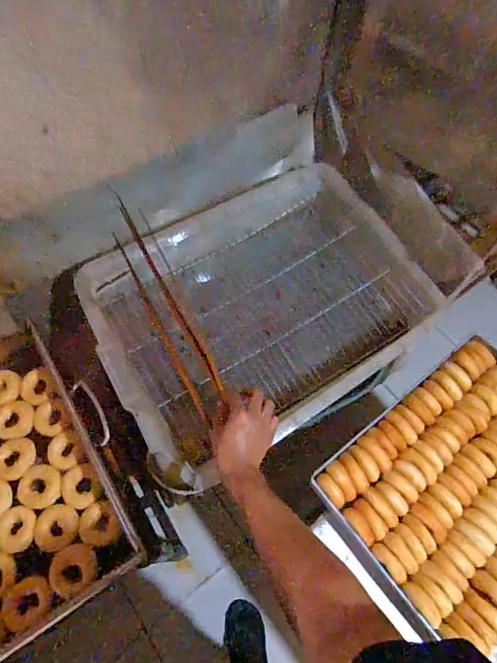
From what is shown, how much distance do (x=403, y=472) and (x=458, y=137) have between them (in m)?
0.721

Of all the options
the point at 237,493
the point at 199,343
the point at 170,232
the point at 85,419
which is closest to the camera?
the point at 237,493

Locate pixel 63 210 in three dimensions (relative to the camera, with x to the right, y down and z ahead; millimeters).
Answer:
(-369, -242, 809)

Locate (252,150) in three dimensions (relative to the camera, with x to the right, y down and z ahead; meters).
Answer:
(0.009, -0.422, 0.945)

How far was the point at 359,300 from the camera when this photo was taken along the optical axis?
926 mm

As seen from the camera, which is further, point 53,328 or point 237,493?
point 53,328

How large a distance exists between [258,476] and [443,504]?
358 millimetres

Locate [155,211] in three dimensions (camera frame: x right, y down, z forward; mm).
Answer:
(-204, -264, 890)

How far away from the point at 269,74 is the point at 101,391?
2.424 feet

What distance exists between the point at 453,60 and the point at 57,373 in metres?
0.997

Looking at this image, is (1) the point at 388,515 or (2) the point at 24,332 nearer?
(1) the point at 388,515

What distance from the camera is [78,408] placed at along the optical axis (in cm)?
70.5

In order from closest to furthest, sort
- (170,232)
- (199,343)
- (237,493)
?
(237,493), (199,343), (170,232)

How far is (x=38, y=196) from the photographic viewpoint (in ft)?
2.549

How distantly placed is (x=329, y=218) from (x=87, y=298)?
576mm

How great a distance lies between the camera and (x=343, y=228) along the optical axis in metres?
0.958

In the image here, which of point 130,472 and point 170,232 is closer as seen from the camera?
point 130,472

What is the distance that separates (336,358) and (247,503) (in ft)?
1.327

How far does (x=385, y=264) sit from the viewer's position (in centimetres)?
93.1

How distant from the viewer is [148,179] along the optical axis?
855 mm

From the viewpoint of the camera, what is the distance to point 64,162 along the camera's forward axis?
0.763m

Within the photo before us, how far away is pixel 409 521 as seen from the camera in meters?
0.711

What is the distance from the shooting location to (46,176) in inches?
29.98
